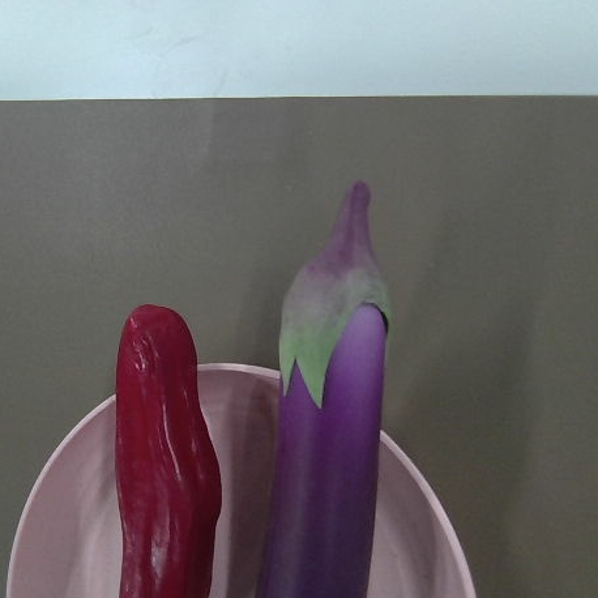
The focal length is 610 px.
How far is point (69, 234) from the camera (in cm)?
33.0
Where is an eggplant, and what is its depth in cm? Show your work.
Position in the image: (328, 482)
Opposite edges: (279, 402), (381, 412)
Apparent size = √((381 - 279)² + (412 - 402)²) = 102 px
Actual size ≈ 3.5 cm
Depth = focal length × actual size / apparent size = 610 × 3.5 / 102 = 20.9 cm
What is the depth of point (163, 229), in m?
0.309
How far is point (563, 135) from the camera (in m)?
0.247
